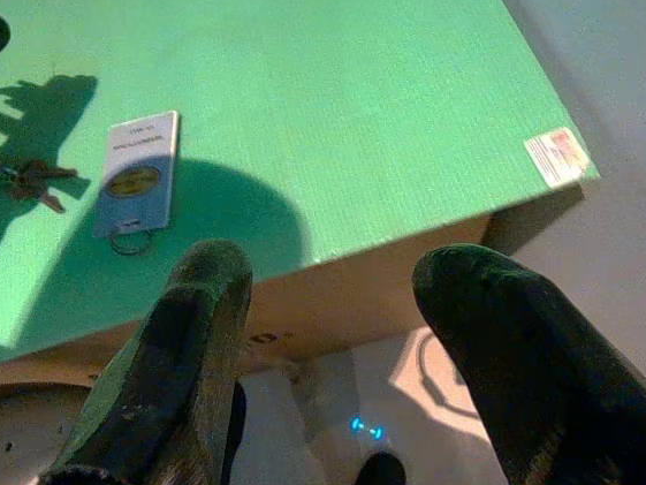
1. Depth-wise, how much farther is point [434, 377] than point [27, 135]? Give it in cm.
36.8
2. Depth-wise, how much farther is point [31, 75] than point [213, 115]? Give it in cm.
4.9
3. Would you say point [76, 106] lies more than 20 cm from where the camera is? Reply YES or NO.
YES
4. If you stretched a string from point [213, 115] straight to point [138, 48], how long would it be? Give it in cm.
9.3
